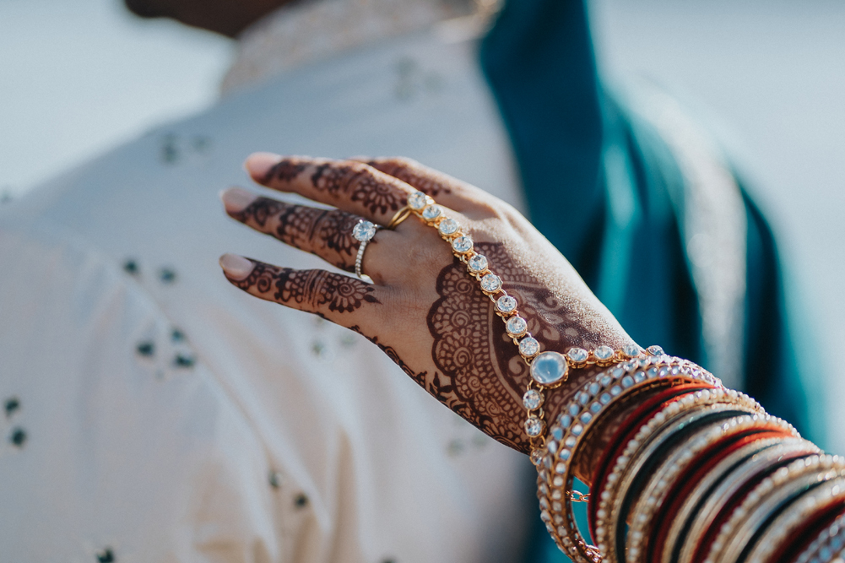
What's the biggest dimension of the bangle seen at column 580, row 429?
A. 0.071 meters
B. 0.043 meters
A

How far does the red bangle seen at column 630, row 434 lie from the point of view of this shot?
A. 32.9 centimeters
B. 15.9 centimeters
A

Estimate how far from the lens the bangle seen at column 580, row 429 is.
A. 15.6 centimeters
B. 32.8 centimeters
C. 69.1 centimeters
B

